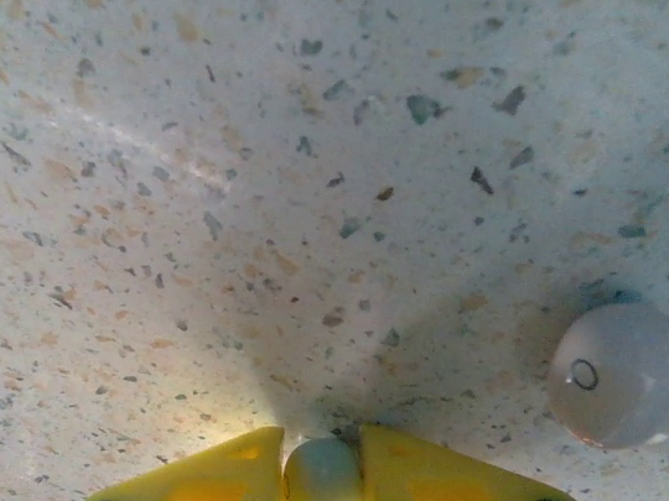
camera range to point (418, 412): 85 mm
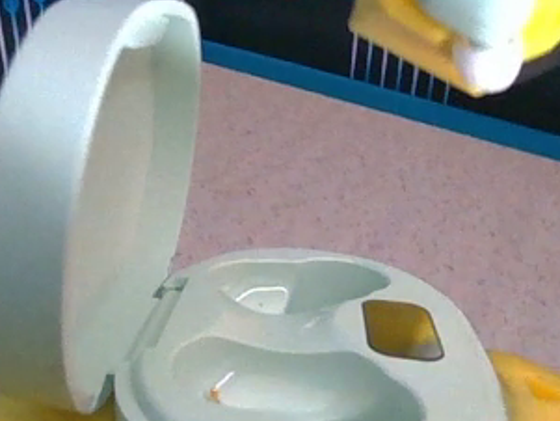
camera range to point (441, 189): 607 mm
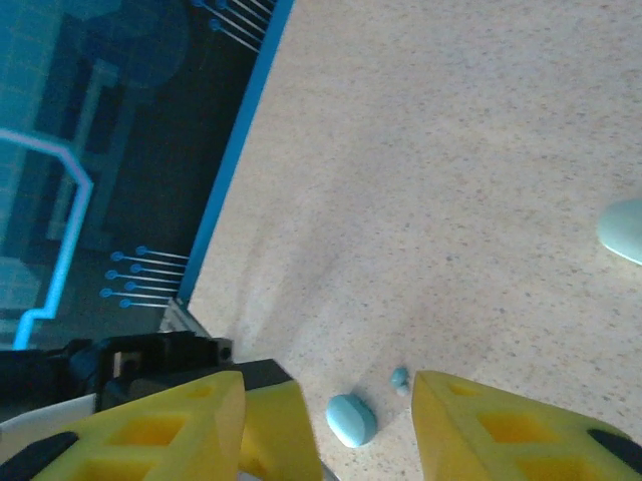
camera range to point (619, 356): 290 mm
